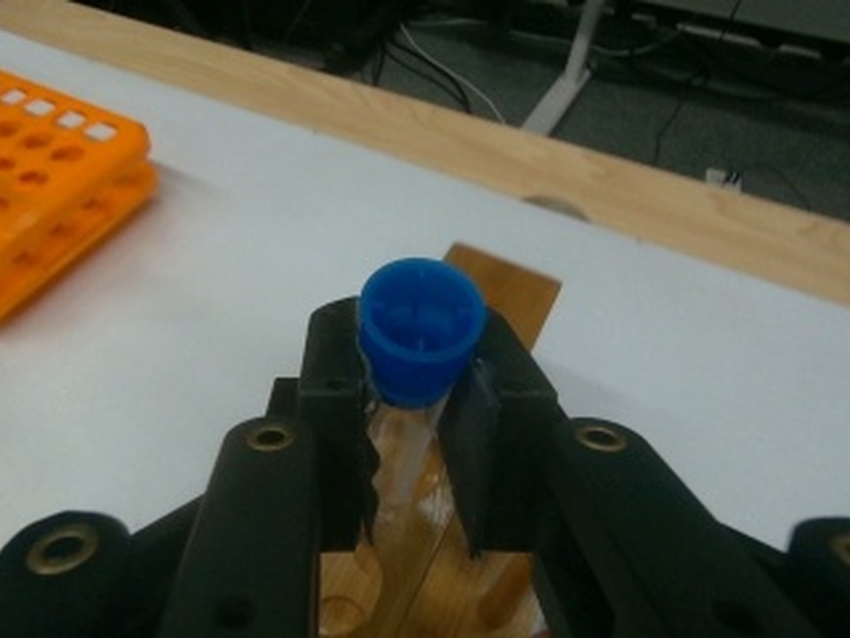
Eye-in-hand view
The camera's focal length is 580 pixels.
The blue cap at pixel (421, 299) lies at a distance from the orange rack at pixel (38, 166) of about 24.5 centimeters.
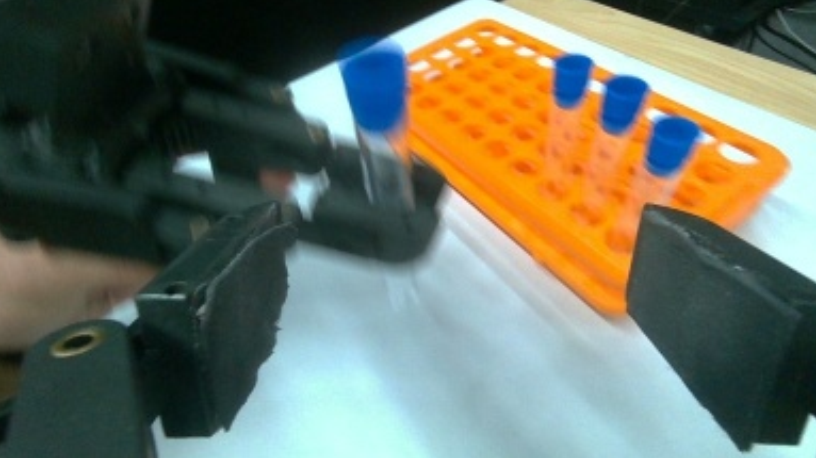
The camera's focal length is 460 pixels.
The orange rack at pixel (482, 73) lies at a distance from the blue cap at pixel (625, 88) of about 17.0 centimeters.
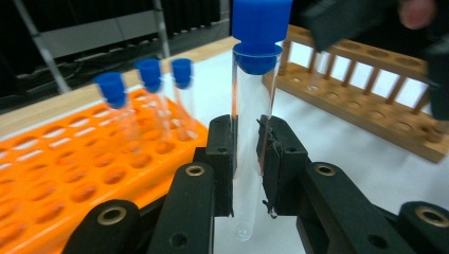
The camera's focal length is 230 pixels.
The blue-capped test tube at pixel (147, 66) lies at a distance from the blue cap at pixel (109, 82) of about 2.7 centimeters.
